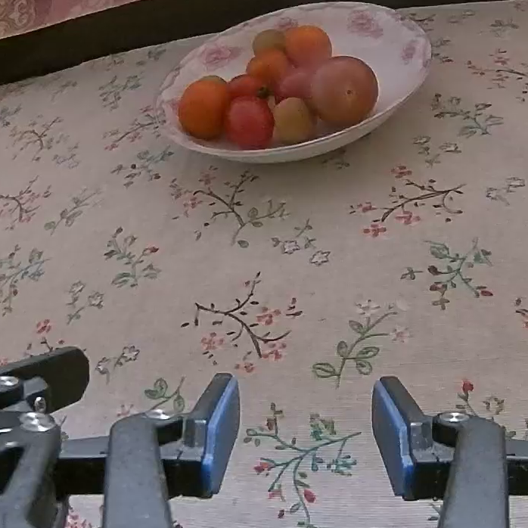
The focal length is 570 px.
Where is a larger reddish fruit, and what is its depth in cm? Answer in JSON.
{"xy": [342, 86], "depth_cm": 31.1}
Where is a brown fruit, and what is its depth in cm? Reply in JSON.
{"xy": [291, 116], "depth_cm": 32.3}
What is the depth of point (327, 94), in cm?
31.4
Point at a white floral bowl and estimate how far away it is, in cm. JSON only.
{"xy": [375, 35], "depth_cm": 38.0}
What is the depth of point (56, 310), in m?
0.298
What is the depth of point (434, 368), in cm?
22.9
